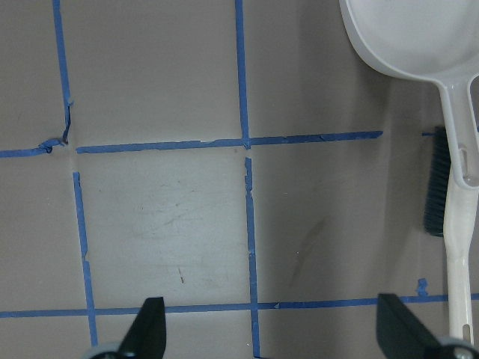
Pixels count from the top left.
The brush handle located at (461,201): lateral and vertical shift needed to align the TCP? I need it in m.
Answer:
Right: 0.254 meters, up: 0.002 meters.
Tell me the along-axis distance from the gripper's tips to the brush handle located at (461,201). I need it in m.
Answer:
Approx. 0.267 meters.
